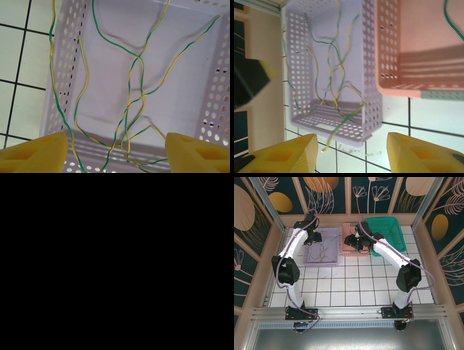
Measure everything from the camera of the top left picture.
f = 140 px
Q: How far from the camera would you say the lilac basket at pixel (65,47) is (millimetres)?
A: 194
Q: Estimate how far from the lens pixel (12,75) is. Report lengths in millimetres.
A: 262
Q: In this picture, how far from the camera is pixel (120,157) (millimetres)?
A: 267
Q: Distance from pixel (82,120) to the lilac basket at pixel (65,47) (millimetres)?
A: 134
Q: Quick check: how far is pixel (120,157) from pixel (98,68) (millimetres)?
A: 171
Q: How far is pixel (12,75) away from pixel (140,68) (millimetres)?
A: 237
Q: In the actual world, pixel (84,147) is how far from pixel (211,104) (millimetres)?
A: 237
